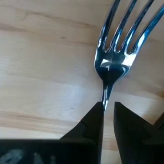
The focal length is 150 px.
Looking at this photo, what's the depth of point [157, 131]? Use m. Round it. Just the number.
0.06
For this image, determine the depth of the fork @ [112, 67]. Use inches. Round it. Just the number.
4
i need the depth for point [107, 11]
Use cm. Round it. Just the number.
8
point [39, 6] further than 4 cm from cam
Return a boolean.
true
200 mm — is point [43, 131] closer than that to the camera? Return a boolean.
true
